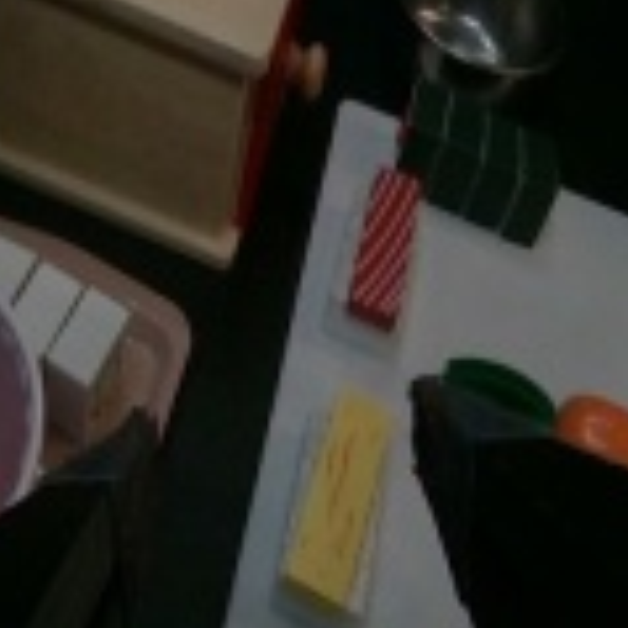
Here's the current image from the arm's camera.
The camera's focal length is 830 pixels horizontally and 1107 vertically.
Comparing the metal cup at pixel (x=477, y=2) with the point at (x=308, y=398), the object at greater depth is the metal cup at pixel (x=477, y=2).
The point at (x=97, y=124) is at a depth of forty centimetres.
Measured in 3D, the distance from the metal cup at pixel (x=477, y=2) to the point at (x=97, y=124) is thirty centimetres.
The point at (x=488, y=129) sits forty-seven centimetres from the camera.
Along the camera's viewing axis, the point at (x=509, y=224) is forty-eight centimetres out.
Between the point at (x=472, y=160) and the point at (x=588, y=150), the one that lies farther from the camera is the point at (x=588, y=150).
